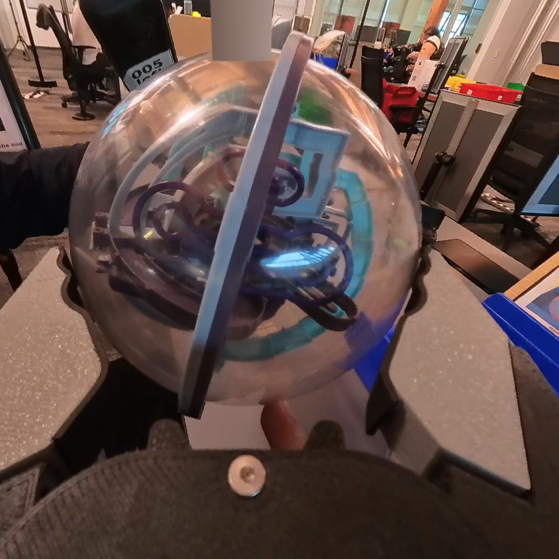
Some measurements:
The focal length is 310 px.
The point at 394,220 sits 10.9 cm from the camera.
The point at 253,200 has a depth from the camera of 7.7 cm.
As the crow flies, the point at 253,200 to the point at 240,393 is 6.7 cm.
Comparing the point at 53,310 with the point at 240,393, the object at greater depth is the point at 240,393.
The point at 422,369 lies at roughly 7.8 cm from the camera.
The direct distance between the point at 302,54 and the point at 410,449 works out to 10.1 cm.
